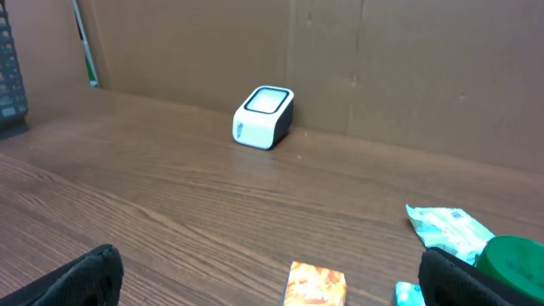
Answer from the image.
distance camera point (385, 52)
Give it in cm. around 53.6 centimetres
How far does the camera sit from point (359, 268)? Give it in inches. around 12.6 inches
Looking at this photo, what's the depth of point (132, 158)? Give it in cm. around 53.4 centimetres
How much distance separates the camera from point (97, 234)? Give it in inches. around 14.3 inches
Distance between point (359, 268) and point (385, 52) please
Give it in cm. around 39.3 centimetres
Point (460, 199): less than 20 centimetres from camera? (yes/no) no
